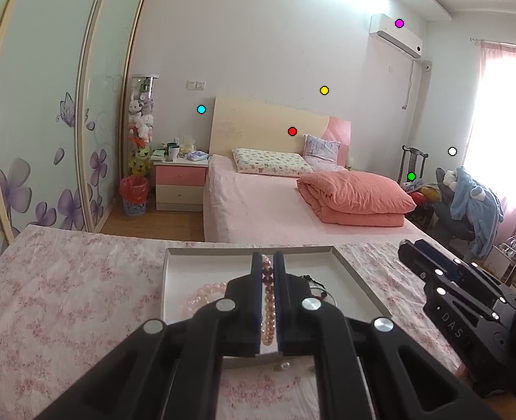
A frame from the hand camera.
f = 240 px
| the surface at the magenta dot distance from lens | 1.89 m |
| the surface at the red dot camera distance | 2.22 m |
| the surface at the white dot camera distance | 2.02 m |
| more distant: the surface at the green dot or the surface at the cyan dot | the surface at the green dot |
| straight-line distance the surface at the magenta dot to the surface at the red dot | 2.25 m |
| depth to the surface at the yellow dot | 2.17 m |
